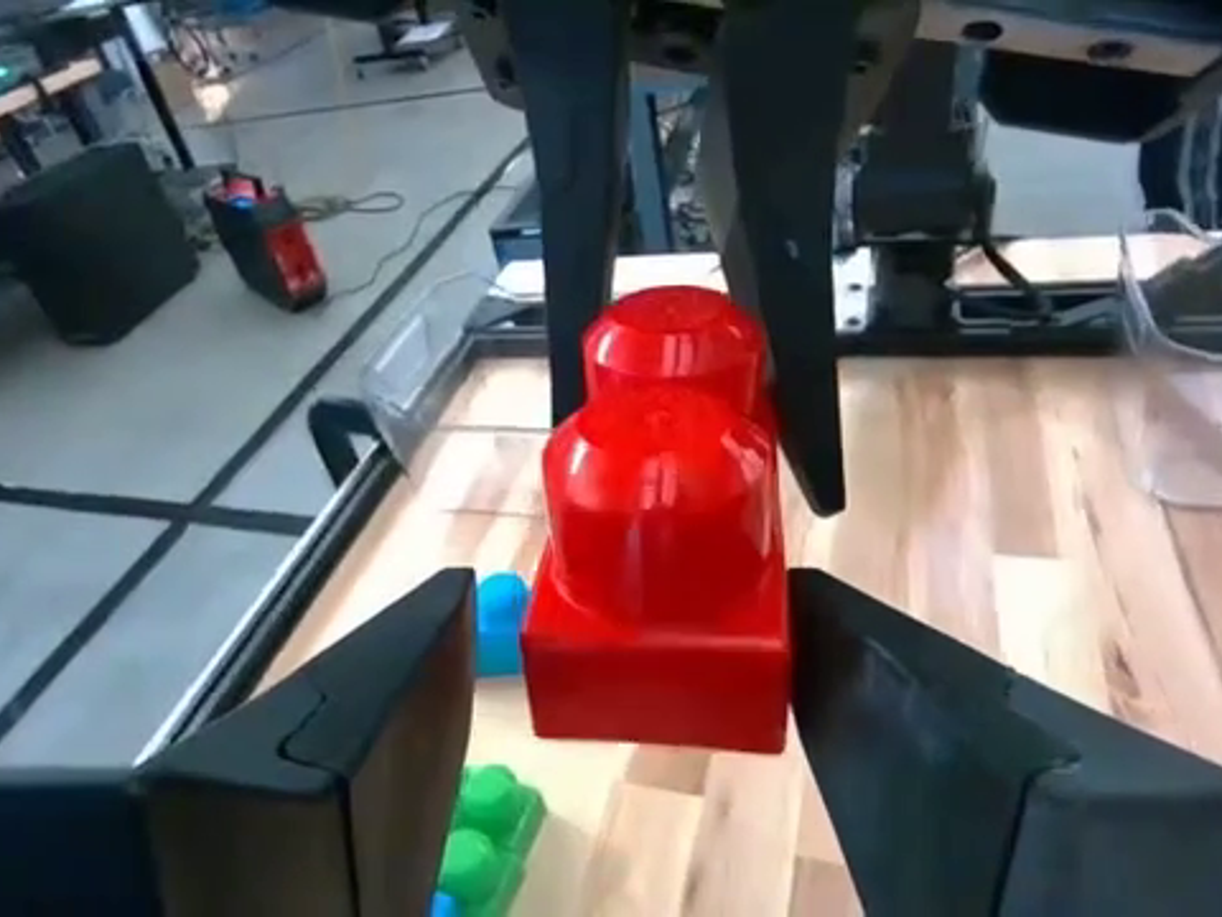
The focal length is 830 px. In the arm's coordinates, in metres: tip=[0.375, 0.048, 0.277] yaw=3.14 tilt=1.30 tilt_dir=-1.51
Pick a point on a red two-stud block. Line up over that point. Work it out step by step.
Red two-stud block: pixel (660, 523)
Going straight down, the gripper lands at: (639, 609)
Offset right in the picture ≈ 0.006 m
Offset up in the picture ≈ -0.010 m (as if seen from straight overhead; perspective puts the point's pixel above the landing spot)
Picture right, in the arm's axes = (cos(yaw), sin(yaw)) = (cos(3.14), sin(3.14)) = (-1.000, 0.002)
Picture up, in the arm's axes = (-sin(yaw), cos(yaw)) = (-0.002, -1.000)
Move = offset right × picture right + offset up × picture up = 0.006 × (-1.000, 0.002) + (-0.010) × (-0.002, -1.000) = (-0.006, 0.010) m
Goal = tip + move = (0.375, 0.048) + (-0.006, 0.010) = (0.369, 0.058) m
Length of the move = √((-0.006)² + 0.010²) = 0.012 m
Already lined up (within 0.02 m)? 0.012 < 0.02, so yes
